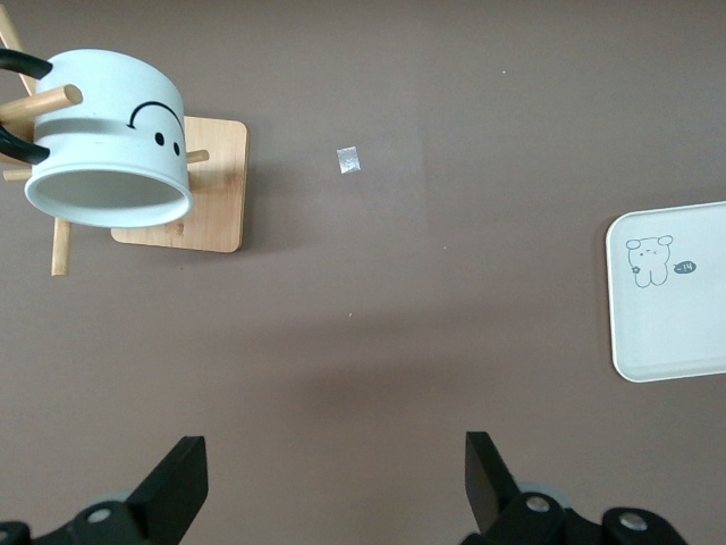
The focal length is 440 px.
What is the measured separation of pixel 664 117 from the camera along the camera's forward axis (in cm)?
53.6

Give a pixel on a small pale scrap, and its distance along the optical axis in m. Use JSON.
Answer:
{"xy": [349, 161], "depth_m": 0.542}

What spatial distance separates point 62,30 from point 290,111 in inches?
11.41

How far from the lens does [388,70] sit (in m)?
0.531

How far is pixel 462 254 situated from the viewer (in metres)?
0.554

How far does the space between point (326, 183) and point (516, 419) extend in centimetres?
39.3

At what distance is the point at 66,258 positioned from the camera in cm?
31.6

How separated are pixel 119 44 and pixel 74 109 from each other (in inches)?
13.81

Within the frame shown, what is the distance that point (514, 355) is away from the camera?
1.860 feet

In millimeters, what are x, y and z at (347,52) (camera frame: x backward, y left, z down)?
(-529, 23, -272)

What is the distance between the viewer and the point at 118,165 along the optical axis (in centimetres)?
25.3

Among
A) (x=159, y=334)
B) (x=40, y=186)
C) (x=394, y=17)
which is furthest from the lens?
(x=159, y=334)

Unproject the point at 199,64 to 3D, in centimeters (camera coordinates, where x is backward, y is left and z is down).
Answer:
(-53.0, 20.4, -25.9)

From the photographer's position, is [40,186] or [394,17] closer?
[40,186]

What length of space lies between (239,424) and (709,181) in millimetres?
673

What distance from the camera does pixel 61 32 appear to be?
0.526m

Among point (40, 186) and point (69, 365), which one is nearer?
point (40, 186)

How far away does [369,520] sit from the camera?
0.589m
